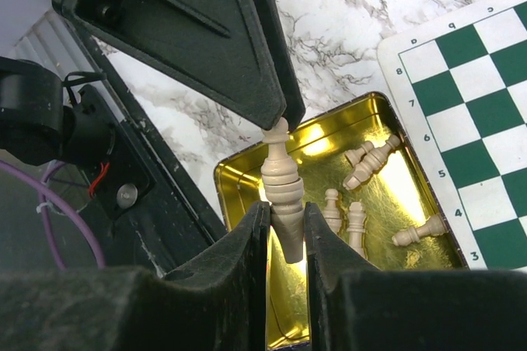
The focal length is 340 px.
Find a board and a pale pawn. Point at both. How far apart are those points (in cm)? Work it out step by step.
Board: at (505, 73), depth: about 30.4 cm
Pale pawn: at (283, 183), depth: about 13.9 cm
Difference across the image: about 21.4 cm
Depth difference = 30.4 - 13.9 = 16.5 cm
Straight-line distance = sqrt(difference across the image^2 + depth difference^2) = sqrt(21.4^2 + 16.5^2) = 27.0 cm
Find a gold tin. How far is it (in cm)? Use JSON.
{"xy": [396, 195], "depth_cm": 30.5}
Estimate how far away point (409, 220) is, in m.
0.297
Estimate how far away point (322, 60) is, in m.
0.367
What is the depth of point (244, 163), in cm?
32.8
